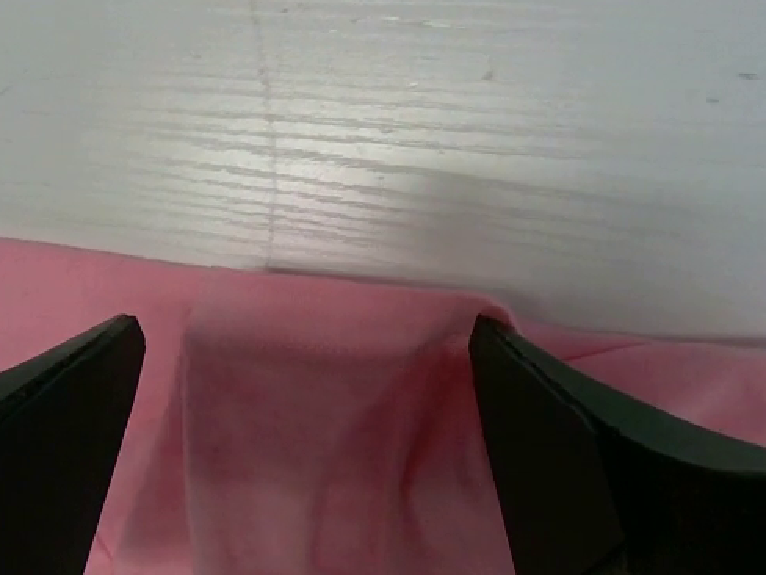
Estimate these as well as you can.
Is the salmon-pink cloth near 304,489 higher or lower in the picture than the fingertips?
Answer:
Lower.
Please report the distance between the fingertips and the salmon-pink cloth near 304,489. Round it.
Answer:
About 0.05 m.
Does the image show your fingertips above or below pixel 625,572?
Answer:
Above.
